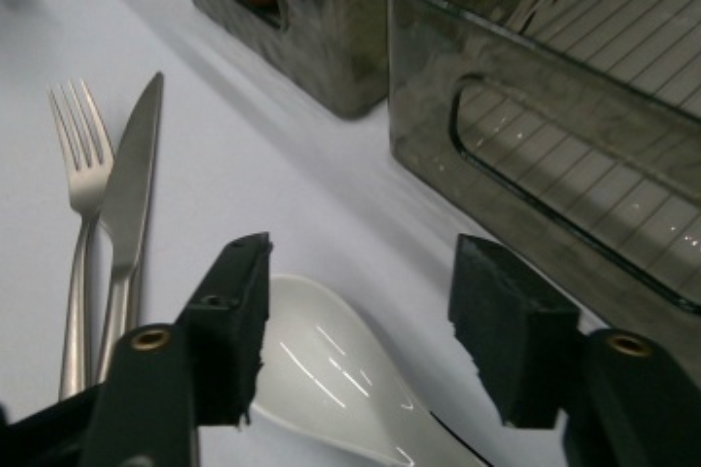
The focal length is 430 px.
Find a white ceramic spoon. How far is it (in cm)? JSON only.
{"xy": [335, 394], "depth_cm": 12.5}
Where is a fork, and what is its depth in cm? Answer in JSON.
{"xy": [82, 137], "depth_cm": 21.3}
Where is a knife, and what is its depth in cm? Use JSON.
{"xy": [125, 205], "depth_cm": 18.3}
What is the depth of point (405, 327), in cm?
14.1
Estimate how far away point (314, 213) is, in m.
0.169
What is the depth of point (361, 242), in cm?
16.0
